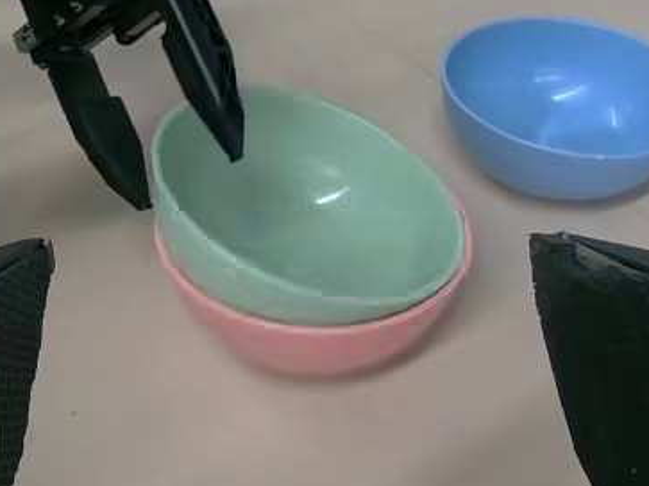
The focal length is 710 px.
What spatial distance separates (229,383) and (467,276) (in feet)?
0.420

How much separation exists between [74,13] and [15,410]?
0.718 ft

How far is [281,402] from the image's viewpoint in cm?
29.4

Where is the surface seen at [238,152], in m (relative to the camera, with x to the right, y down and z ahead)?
(-0.034, -0.035, 0.267)

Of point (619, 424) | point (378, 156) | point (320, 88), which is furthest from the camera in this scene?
point (320, 88)

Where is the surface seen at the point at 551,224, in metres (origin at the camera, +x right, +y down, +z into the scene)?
(0.116, -0.011, 0.383)

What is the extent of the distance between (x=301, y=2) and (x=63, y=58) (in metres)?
0.288

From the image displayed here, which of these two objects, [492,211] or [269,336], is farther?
[492,211]

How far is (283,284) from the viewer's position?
0.822 feet

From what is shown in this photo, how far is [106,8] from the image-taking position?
0.263 metres

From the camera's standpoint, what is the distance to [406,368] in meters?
0.312

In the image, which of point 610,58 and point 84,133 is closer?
point 84,133

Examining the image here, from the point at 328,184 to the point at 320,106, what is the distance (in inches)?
1.53

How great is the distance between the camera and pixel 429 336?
32.4cm

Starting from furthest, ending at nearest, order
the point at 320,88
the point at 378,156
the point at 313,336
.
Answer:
1. the point at 320,88
2. the point at 378,156
3. the point at 313,336

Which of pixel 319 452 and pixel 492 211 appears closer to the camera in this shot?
pixel 319 452

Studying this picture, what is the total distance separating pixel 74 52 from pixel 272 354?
0.495ft

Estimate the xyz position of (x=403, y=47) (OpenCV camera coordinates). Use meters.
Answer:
(0.054, -0.140, 0.499)

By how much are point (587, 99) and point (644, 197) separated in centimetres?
6.8

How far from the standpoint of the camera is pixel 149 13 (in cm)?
26.7

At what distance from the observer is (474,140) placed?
37.1 centimetres

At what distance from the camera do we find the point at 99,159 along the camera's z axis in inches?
11.32

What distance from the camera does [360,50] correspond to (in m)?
0.491
